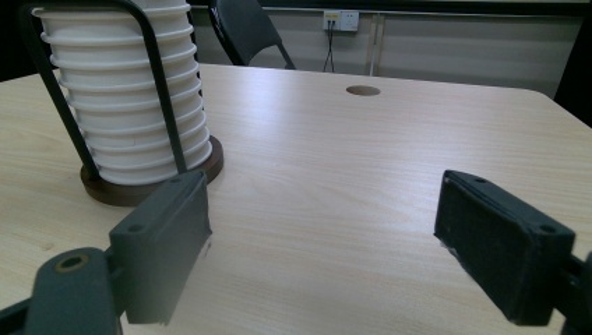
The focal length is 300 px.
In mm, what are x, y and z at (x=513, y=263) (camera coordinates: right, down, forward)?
(48, 21, 66)

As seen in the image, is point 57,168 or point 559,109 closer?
point 57,168

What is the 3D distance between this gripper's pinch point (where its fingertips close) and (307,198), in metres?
0.108

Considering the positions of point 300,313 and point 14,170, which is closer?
point 300,313

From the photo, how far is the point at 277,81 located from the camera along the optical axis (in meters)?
0.480

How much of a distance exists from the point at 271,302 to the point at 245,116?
0.245 m

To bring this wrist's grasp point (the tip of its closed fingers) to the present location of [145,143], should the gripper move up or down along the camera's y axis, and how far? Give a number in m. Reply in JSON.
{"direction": "up", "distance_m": 0.022}

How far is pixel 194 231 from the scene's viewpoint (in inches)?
3.60

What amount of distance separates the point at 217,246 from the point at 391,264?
10.0cm

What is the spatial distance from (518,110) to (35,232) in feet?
1.605

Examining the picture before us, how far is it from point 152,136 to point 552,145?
0.356m

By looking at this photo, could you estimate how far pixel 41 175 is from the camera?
24.5 cm

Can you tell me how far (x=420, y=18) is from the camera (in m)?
1.446

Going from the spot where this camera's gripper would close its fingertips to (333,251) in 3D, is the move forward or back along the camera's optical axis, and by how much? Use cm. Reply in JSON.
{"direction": "forward", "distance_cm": 6.3}

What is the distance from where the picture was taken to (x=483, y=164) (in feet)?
0.856

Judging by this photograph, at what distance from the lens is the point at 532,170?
252 mm

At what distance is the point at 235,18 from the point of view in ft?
2.818

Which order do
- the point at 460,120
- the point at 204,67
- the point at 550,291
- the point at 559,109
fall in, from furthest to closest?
the point at 204,67 > the point at 559,109 > the point at 460,120 > the point at 550,291

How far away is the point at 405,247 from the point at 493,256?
11.1 centimetres

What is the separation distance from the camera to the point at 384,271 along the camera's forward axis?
0.536 ft

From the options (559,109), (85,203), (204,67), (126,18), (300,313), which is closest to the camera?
(300,313)

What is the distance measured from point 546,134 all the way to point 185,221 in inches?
14.75

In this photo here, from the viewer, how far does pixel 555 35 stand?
4.462ft

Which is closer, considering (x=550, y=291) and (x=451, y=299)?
(x=550, y=291)

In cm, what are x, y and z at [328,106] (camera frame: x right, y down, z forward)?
(4.2, -7.6, 38.1)

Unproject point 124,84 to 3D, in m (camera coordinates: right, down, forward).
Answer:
(-0.100, -0.048, 0.177)

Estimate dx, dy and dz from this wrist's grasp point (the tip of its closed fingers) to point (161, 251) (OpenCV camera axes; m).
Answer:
(-0.040, 0.013, -0.043)
